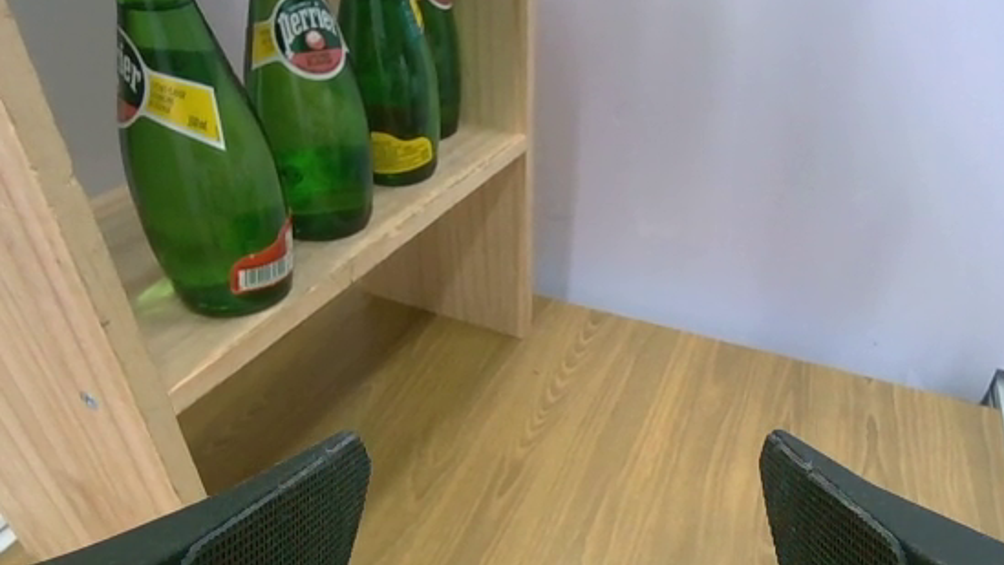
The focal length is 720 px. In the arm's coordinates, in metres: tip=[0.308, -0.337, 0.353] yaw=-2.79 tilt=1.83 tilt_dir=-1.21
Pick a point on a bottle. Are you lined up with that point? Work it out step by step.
Bottle: pixel (196, 158)
Going straight down, the gripper lands: below the image
Offset right in the image ≈ -0.170 m
Offset up in the image ≈ 0.204 m
Image right, in the arm's axes = (cos(yaw), sin(yaw)) = (cos(-2.79), sin(-2.79)) = (-0.939, -0.344)
Image up, in the arm's axes = (-sin(yaw), cos(yaw)) = (0.344, -0.939)
Move = offset right × image right + offset up × image up = -0.170 × (-0.939, -0.344) + 0.204 × (0.344, -0.939) = (0.230, -0.133) m
Goal = tip + move = (0.308, -0.337) + (0.230, -0.133) = (0.538, -0.470) m
Distance to move = √(0.230² + (-0.133)²) = 0.266 m
Lined up (within 0.02 m)? 0.266 ≥ 0.02, so no
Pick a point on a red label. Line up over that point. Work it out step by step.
Red label: pixel (258, 271)
Going straight down, the gripper lands: below the image
Offset right in the image ≈ -0.159 m
Offset up in the image ≈ 0.213 m
Image right, in the arm's axes = (cos(yaw), sin(yaw)) = (cos(-2.79), sin(-2.79)) = (-0.939, -0.344)
Image up, in the arm's axes = (-sin(yaw), cos(yaw)) = (0.344, -0.939)
Move = offset right × image right + offset up × image up = -0.159 × (-0.939, -0.344) + 0.213 × (0.344, -0.939) = (0.223, -0.145) m
Goal = tip + move = (0.308, -0.337) + (0.223, -0.145) = (0.531, -0.482) m
Distance to move = √(0.223² + (-0.145)²) = 0.266 m
Lined up before the move (within 0.02 m)? 0.266 ≥ 0.02, so no
